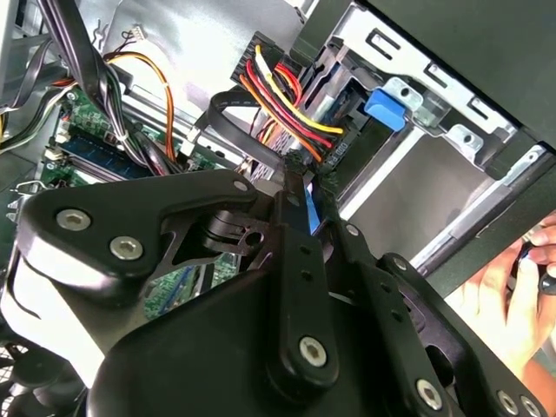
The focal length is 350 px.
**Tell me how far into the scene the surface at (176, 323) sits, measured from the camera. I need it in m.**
0.064 meters

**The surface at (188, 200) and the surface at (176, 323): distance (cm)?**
3.6 centimeters

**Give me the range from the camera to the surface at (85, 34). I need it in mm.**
155 millimeters

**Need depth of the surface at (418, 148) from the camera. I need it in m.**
0.246 meters

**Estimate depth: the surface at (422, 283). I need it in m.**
0.112 meters

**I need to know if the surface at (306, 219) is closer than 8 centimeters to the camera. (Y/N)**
N

